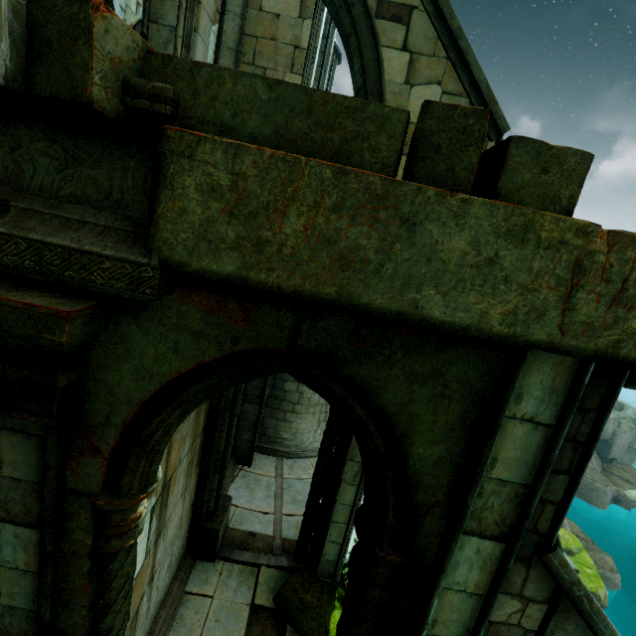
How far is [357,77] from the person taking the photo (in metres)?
5.41

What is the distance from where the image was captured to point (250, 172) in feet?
5.67

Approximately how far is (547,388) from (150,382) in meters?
2.65

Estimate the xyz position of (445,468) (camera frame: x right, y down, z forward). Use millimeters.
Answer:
(917, 1081, 2283)

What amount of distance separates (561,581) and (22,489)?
404 centimetres

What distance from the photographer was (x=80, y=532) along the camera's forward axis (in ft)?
7.98

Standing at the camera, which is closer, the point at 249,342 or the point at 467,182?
the point at 467,182

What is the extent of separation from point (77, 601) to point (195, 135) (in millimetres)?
3629

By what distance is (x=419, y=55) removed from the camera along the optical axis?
17.0ft

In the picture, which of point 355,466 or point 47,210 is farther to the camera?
point 355,466

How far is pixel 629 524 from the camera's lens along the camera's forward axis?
2331cm

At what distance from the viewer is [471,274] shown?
184 centimetres

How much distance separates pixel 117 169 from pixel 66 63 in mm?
506

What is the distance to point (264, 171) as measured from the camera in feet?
5.68

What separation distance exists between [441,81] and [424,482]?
19.8 feet

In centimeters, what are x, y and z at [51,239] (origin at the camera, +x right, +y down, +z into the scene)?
(-152, -44, 181)

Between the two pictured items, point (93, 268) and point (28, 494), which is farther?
point (28, 494)

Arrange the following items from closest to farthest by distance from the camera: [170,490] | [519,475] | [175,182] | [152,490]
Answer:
[175,182] < [519,475] < [152,490] < [170,490]

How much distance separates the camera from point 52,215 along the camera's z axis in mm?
1879

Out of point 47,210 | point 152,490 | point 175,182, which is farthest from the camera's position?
point 152,490

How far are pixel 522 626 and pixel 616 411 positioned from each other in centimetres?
3487

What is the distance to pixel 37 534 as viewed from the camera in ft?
7.82

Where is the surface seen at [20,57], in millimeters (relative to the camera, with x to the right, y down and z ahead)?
(-1481, -1298, 1582)
